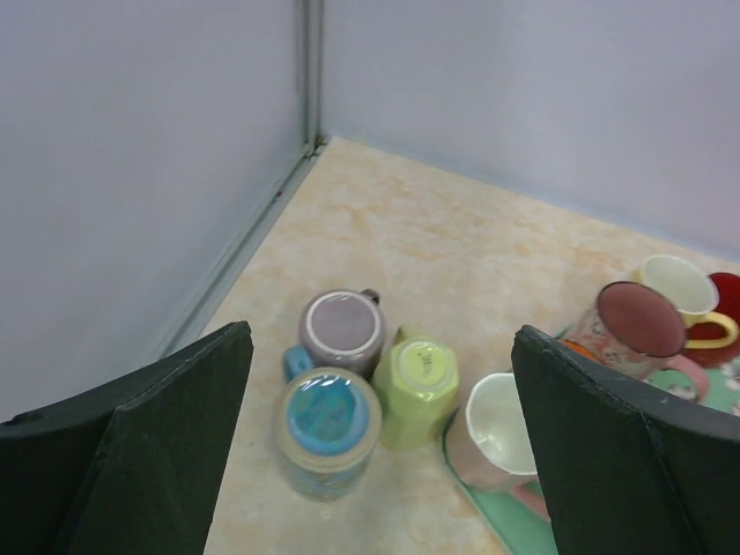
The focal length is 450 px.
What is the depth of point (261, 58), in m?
0.55
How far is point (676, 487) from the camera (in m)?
0.07
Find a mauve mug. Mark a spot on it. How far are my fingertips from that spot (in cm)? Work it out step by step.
Where the fingertips would meet: at (378, 336), depth ≈ 14.9 cm
Mauve mug: at (342, 323), depth ≈ 42.9 cm
Ahead = object depth - fingertip depth = 42.9 - 14.9 = 28.0 cm
Right of the fingertips ≈ -3.2 cm
Down from the fingertips ≈ 2.3 cm
Total distance = √(ahead² + right² + down²) = √(28.0² + (-3.2)² + 2.3²) = 28.3 cm
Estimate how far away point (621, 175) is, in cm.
64.3
